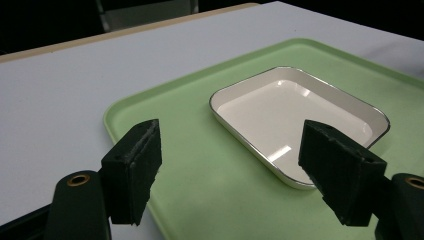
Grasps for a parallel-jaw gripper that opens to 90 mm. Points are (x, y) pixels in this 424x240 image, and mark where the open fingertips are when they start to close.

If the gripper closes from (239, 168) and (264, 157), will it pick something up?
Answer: No

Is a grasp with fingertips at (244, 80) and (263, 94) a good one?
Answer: Yes

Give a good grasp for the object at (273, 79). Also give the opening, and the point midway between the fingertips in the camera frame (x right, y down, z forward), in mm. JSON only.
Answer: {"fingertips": [[236, 152], [255, 141]], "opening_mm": 26, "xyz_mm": [34, 27, 220]}

